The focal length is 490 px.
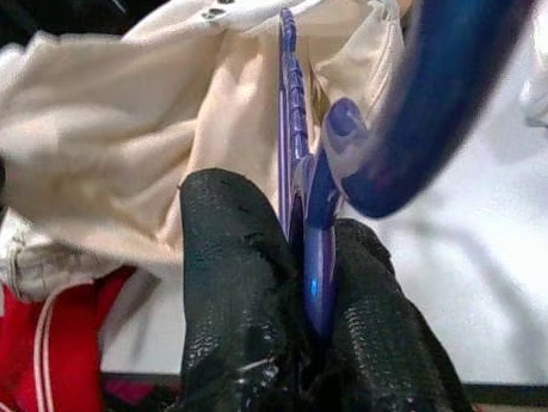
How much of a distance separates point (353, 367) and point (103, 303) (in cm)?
41.0

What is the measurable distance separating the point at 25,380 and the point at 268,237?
40.3 cm

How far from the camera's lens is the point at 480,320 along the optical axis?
203 millimetres

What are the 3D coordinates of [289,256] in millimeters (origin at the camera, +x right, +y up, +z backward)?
(2, -7, -69)

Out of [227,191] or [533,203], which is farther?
[533,203]

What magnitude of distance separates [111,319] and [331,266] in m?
0.394

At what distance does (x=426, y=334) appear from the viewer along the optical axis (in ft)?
0.206

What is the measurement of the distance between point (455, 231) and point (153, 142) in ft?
0.502

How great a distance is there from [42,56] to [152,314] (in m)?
0.244

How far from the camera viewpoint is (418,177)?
61 millimetres

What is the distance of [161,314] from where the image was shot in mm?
378

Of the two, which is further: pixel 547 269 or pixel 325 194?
pixel 547 269

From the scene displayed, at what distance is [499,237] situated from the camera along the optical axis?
0.218 meters

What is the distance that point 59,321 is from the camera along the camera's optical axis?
39.7 cm

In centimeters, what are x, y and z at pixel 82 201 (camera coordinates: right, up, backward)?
(-9.2, 0.2, -22.6)

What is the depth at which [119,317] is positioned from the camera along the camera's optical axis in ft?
1.354

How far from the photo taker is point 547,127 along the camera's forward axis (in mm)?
238

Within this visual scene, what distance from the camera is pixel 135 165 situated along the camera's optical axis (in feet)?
0.751

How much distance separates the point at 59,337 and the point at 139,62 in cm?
27.1

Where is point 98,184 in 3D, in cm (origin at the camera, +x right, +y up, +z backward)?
(-8.4, 1.0, -22.6)

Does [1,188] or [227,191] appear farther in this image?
[1,188]
